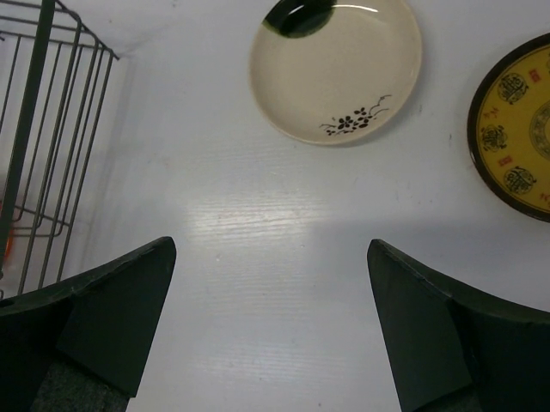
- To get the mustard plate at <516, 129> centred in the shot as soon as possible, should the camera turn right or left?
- Right
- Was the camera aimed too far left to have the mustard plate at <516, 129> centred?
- Yes
